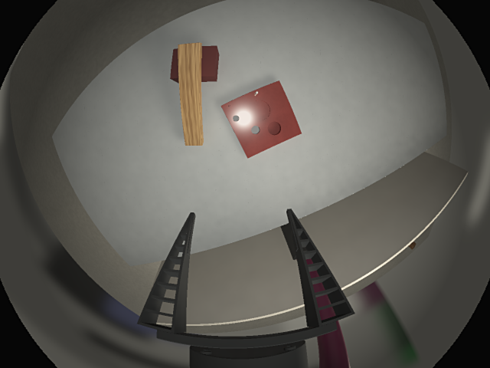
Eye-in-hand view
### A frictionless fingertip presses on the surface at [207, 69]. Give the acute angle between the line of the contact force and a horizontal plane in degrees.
90

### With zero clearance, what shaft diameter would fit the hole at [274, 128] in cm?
3

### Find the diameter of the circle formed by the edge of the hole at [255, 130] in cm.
2

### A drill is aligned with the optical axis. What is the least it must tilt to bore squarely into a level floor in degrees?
23

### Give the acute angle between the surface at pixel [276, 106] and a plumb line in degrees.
90

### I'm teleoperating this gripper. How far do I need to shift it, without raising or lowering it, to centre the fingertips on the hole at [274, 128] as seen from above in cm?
10

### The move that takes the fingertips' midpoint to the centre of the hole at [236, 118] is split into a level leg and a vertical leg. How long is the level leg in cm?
7

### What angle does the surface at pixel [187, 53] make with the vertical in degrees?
69

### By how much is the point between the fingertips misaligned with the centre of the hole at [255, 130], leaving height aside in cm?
6

